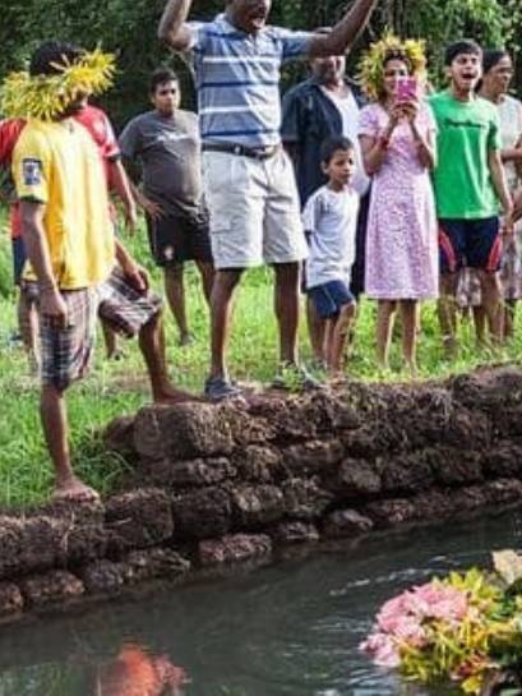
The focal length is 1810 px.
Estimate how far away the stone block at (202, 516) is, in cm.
830.5
